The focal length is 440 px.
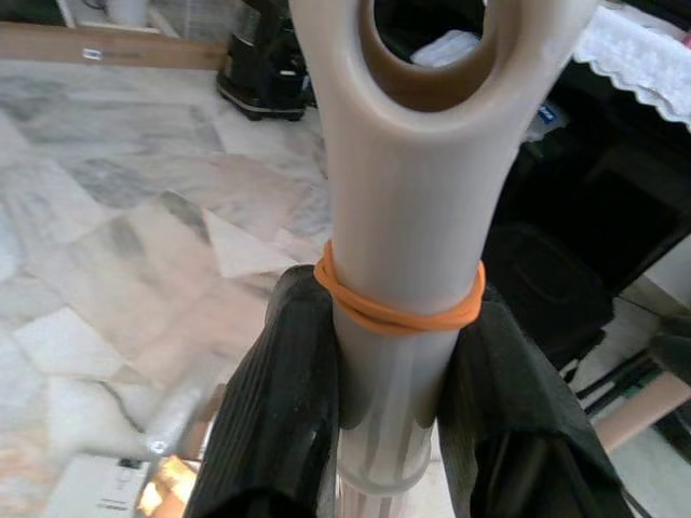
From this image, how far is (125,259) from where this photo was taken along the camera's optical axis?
990 mm

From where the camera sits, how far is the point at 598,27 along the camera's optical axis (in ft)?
3.392

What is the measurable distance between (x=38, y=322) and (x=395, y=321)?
994 millimetres

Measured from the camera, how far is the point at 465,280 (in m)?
0.063

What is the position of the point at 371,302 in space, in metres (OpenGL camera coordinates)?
(0.003, -0.006, -0.062)

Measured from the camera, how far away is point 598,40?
3.409ft

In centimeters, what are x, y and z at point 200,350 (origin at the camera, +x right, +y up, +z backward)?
(-30.7, -19.2, -90.4)

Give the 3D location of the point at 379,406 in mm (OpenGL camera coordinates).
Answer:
(5, -26, -76)

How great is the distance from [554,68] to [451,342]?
4.4 cm

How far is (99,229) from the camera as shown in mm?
1022

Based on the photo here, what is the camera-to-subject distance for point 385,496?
10.2 cm

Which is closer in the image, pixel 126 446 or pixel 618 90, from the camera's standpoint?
pixel 126 446

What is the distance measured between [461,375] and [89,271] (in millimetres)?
1045

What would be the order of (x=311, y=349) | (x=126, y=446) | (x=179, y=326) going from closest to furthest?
(x=311, y=349)
(x=126, y=446)
(x=179, y=326)

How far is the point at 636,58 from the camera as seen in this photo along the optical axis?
1.000 meters

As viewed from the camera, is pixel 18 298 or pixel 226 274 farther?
pixel 226 274

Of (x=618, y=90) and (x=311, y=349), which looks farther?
(x=618, y=90)

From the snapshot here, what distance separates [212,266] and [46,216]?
38.2 cm

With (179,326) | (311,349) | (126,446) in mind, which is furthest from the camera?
(179,326)

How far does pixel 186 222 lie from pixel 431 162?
115.3 cm

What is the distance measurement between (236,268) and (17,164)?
594 mm

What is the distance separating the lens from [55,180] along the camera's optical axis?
1079 millimetres

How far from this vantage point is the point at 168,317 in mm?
930
